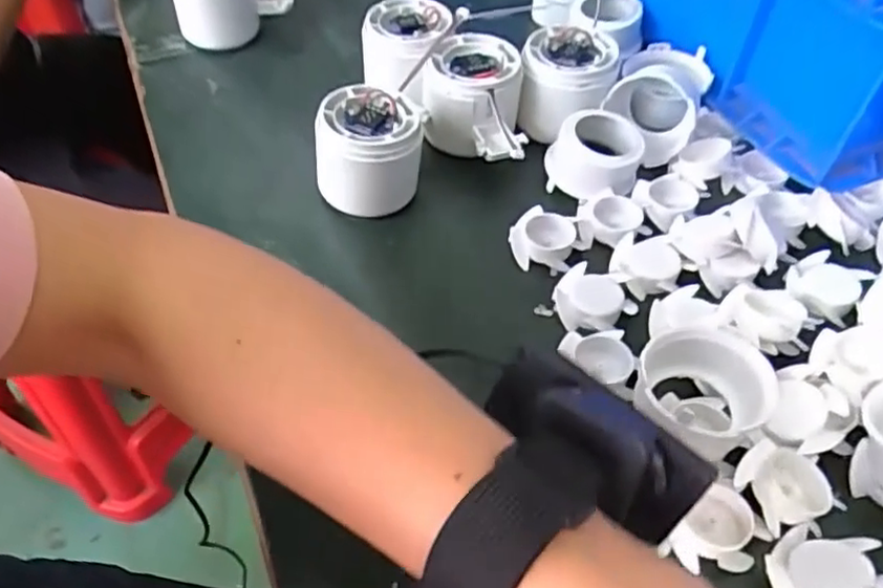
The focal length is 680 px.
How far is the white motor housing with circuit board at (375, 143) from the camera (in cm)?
39.4
